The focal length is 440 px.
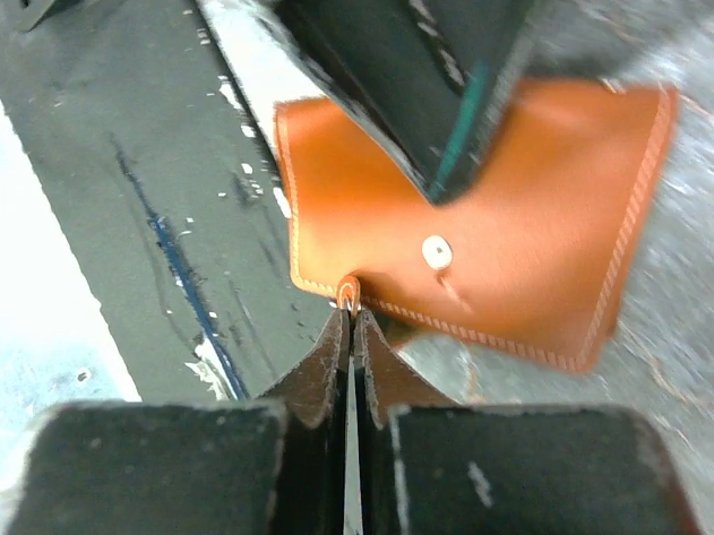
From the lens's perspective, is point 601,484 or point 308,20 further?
point 308,20

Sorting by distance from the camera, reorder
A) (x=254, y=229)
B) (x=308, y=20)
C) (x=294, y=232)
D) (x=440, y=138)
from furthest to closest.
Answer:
(x=254, y=229), (x=294, y=232), (x=440, y=138), (x=308, y=20)

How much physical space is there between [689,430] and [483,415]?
139 millimetres

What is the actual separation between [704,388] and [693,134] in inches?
2.90

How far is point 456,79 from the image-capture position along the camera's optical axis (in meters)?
0.103

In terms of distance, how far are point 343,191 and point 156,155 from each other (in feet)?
0.322

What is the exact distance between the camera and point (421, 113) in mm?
109

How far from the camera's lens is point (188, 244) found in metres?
0.188

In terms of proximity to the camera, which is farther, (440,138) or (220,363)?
(220,363)

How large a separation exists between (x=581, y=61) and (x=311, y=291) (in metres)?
0.111

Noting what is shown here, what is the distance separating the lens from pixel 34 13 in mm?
192

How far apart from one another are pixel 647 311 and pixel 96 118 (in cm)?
22.6

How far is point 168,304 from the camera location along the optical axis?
0.194m

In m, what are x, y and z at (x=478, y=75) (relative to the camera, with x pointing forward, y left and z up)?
(0.103, -0.028, 0.045)

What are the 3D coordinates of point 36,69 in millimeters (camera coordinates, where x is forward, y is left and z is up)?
(201, 147, 91)

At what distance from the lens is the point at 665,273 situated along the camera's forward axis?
0.422 ft

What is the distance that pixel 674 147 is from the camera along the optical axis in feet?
0.405

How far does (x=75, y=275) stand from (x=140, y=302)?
4.3cm

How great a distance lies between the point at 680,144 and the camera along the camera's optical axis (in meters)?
0.123

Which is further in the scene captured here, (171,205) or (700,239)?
(171,205)

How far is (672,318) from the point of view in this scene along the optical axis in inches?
5.11

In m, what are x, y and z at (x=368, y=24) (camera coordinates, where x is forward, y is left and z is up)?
(0.091, -0.002, 0.050)

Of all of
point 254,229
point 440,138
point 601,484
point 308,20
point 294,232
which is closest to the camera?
point 601,484
